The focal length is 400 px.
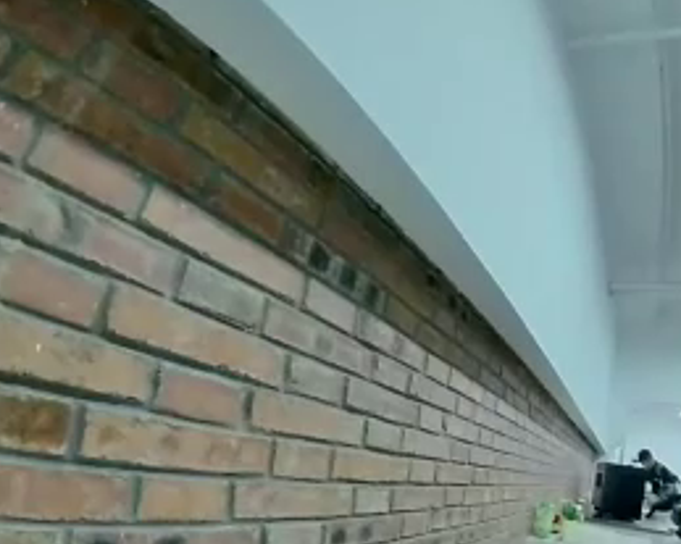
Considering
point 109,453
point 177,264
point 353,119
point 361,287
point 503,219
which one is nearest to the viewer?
point 109,453

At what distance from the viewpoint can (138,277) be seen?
1.366ft

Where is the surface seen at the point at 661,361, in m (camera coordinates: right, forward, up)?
(3.548, 3.503, -0.769)

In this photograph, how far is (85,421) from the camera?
0.34 m

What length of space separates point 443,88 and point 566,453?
2478mm

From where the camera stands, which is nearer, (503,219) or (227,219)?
(227,219)

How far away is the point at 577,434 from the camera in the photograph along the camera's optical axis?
8.036 ft

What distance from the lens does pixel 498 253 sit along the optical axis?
80.7 centimetres

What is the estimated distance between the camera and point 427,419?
0.81 metres

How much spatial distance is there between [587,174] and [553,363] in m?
1.41

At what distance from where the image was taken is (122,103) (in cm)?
42.6

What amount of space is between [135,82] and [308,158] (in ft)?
0.87

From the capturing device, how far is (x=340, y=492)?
0.58m

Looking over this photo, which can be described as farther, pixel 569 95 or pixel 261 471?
pixel 569 95

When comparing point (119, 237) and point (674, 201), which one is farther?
point (674, 201)

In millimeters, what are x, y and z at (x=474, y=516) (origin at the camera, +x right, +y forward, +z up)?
(384, 964, -705)

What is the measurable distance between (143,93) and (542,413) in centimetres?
187.9

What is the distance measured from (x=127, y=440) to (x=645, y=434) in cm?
519.8

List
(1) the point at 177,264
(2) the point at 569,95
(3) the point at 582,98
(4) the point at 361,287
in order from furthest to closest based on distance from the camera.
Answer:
(3) the point at 582,98 → (2) the point at 569,95 → (4) the point at 361,287 → (1) the point at 177,264

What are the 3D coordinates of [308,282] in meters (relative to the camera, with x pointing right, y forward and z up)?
(-0.046, 0.600, -0.015)

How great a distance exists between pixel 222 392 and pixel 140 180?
0.828 feet

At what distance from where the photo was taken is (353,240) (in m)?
0.69

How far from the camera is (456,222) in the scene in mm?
655
